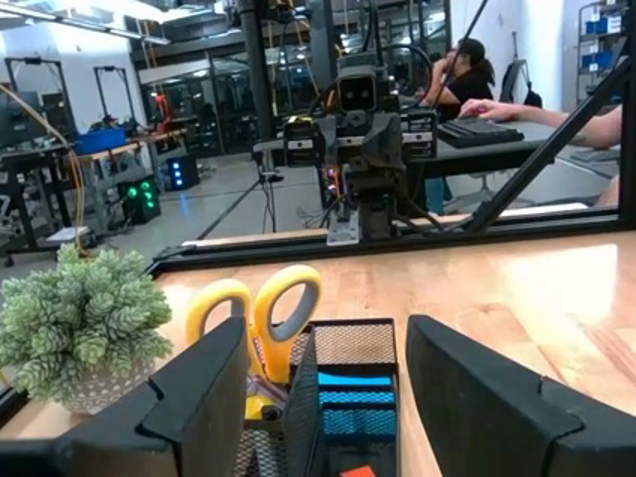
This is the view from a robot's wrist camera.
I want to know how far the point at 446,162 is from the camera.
Approximately 121.5 cm.
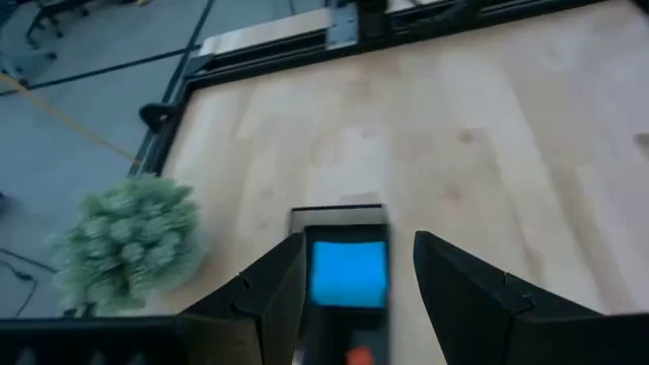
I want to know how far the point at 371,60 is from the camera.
Approximately 54.3 cm.
